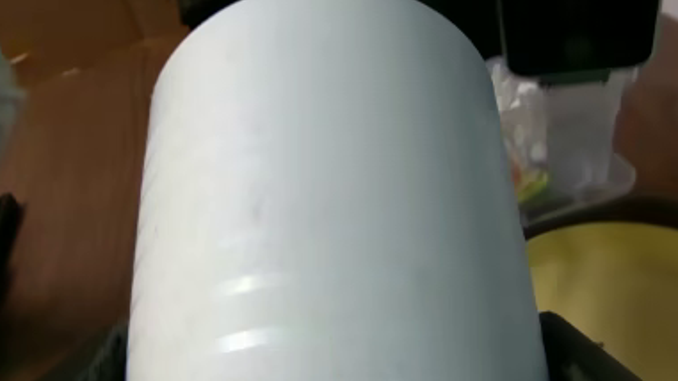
Prompt: How far from the camera would you say the spot at <673, 52> is (centimeters)?
Response: 58.1 cm

Prompt: How far from the camera would you say the spot at <529, 134> is (centimeters)?
Response: 45.2 cm

Prompt: How far from the camera would you say the spot at <495, 358> is (centimeters)?
Response: 7.4 cm

Prompt: How far from the camera would you say the spot at <399, 305> is (centimeters)?
Response: 7.2 cm

Prompt: How far from the camera would you say the spot at <161, 333> is (centimeters)?
Response: 7.8 cm

Prompt: How far from the camera would you say the spot at <32, 40> is (centimeters)?
Response: 88.6 cm

Prompt: Estimate the true distance between the spot at <529, 134> and the spot at <673, 52>. (Unit: centimeters)
Response: 24.8 cm

